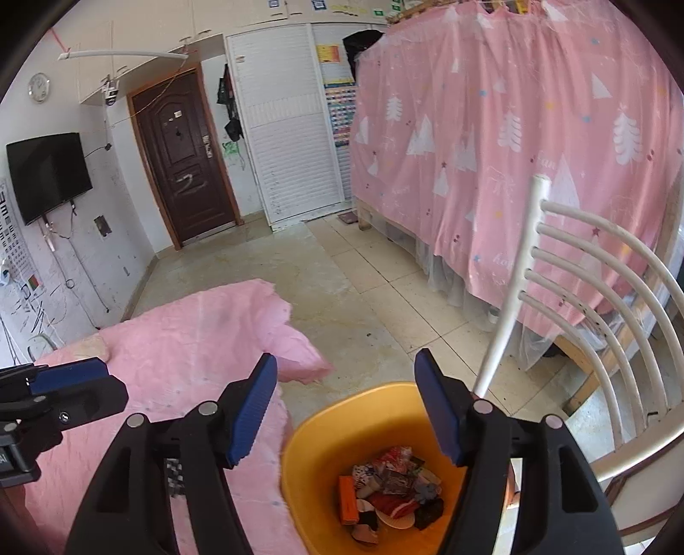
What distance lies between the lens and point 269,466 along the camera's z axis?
0.484 ft

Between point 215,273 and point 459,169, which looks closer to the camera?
point 459,169

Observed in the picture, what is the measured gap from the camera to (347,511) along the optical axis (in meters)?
0.296

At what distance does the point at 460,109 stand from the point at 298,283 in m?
1.354

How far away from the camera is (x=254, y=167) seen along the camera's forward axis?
6.673ft

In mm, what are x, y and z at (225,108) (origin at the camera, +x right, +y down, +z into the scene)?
(-1217, -1886, 2023)

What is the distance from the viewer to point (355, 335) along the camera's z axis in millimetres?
1233

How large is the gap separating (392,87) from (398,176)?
56.9cm

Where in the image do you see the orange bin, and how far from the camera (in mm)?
[316,444], 292 mm

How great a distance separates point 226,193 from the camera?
8.451 ft

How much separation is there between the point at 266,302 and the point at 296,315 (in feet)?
3.668

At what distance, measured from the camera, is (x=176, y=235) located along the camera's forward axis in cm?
252.2

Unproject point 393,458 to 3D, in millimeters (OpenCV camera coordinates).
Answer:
(84, 281, 370)

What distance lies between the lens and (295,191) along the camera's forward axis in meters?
2.308

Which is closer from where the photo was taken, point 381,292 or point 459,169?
point 459,169

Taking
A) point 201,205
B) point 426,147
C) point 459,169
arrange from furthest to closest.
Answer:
point 201,205 > point 426,147 > point 459,169

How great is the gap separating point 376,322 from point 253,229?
1904 millimetres

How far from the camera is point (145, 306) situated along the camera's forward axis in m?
1.772
